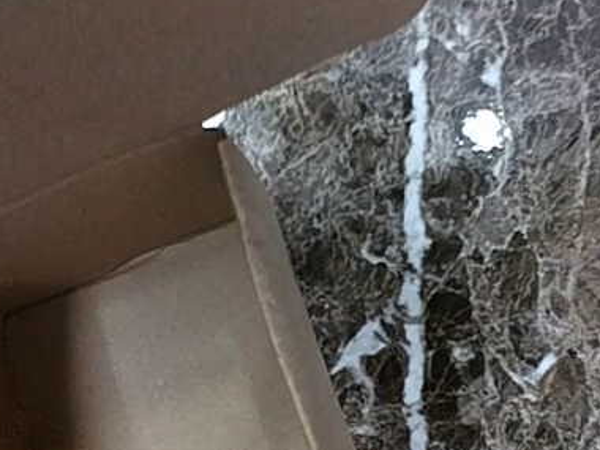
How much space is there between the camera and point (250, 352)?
0.514ft

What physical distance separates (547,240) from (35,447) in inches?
6.89

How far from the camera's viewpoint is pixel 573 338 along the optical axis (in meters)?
0.147

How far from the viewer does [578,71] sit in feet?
0.529

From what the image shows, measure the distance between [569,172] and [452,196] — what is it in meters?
0.040

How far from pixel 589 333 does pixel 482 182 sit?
0.058 m

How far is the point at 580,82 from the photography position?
0.160m

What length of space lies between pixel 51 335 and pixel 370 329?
10.4 centimetres

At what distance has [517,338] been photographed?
5.88 inches

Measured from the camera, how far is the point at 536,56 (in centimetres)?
16.4

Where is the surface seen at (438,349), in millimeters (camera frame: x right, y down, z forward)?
(40, 37, 152)

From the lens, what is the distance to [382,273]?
15.9cm

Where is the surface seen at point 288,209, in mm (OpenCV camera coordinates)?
(-4, -5, 166)

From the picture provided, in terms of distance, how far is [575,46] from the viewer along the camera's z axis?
0.163 metres

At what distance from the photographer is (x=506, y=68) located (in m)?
0.165

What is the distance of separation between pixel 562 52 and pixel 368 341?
116mm

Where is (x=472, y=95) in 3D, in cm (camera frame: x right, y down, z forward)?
(5.5, -4.2, 16.5)

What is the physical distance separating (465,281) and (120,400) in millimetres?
112
